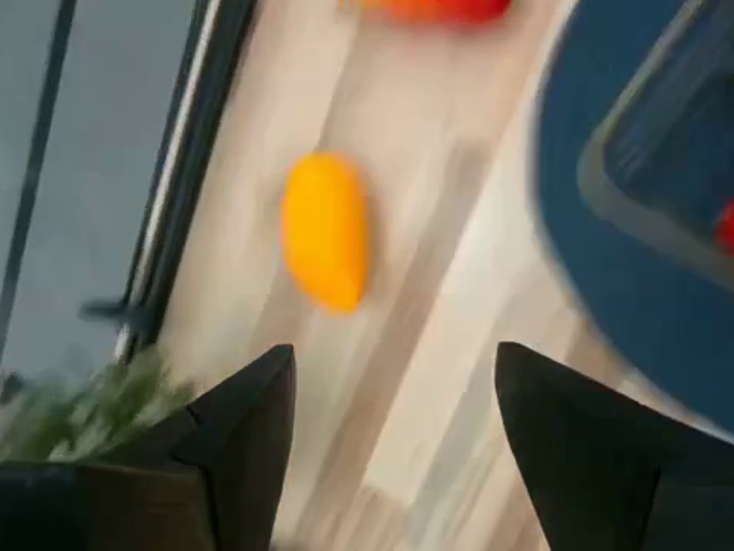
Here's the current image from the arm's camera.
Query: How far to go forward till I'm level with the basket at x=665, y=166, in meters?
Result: 0.210 m
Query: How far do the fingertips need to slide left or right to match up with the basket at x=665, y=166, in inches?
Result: right by 7.2 in
